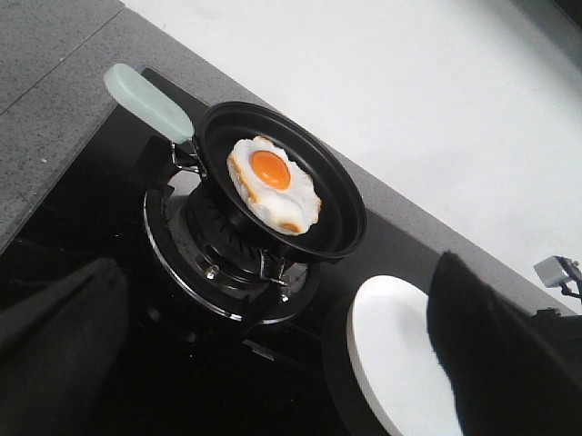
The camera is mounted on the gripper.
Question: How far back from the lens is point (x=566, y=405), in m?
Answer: about 0.067 m

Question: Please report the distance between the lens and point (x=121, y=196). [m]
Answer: about 0.359 m

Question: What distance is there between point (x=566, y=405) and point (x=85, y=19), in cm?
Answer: about 54.1 cm

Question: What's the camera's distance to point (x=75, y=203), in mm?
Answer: about 329 mm

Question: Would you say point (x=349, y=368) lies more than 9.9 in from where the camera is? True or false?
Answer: true

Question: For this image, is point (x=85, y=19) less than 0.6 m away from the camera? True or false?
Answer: true

